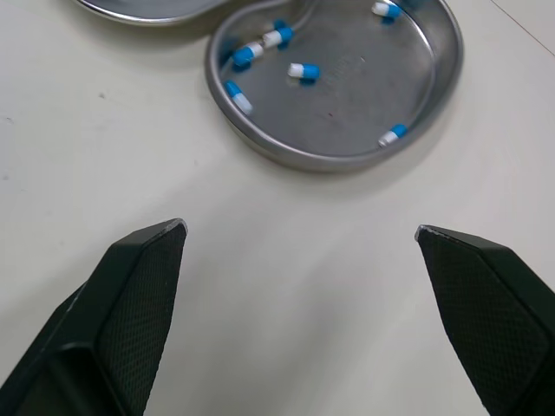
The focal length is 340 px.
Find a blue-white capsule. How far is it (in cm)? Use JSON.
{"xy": [231, 88], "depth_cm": 17.0}
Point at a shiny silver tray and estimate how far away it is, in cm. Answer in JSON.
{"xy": [390, 73], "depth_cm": 21.3}
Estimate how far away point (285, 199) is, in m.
0.17
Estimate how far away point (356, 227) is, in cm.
16.8
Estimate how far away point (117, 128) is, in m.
0.16
